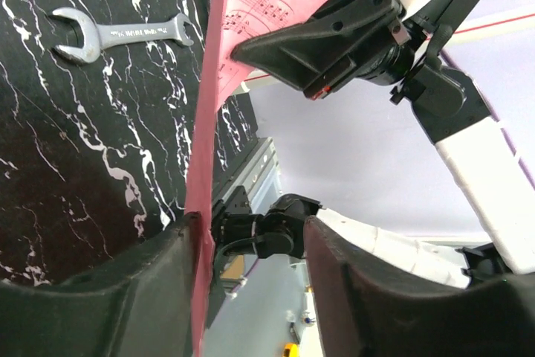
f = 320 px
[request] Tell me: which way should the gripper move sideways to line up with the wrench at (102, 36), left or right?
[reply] left
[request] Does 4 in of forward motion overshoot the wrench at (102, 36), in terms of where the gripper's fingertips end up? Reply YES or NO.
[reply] NO
